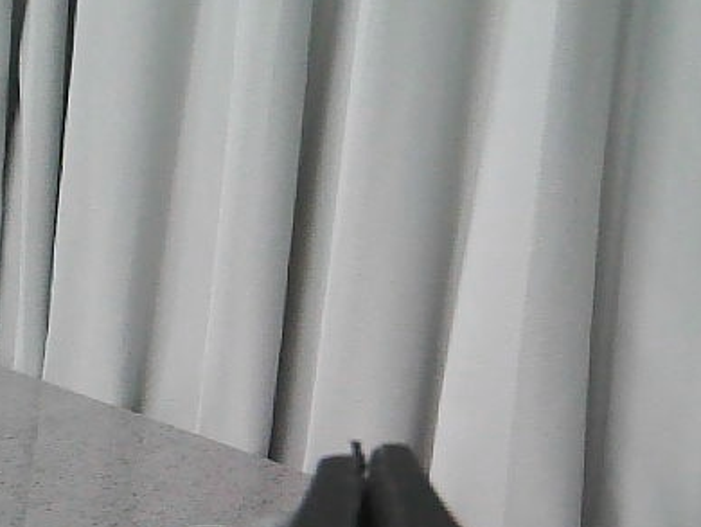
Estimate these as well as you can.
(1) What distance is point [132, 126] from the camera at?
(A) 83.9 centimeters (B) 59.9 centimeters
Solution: A
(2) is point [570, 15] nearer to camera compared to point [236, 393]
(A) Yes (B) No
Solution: A
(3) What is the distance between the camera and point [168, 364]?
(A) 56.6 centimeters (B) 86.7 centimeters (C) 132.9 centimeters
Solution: B
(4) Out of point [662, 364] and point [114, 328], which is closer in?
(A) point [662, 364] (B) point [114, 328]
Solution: A
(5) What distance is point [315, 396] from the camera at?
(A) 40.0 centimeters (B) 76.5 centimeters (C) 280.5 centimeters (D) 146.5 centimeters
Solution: B
